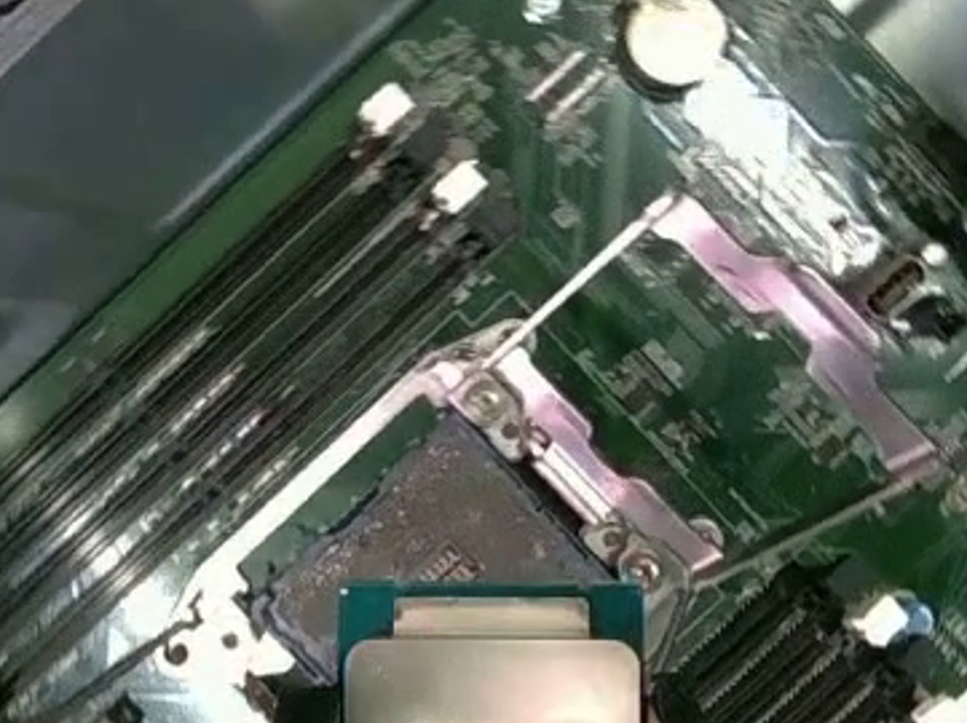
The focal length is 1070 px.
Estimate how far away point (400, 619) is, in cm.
15.5
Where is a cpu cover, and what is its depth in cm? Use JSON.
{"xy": [799, 285], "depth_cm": 21.6}
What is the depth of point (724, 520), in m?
0.217
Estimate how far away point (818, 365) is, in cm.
21.7
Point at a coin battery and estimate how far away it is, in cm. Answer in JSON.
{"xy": [665, 38], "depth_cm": 21.3}
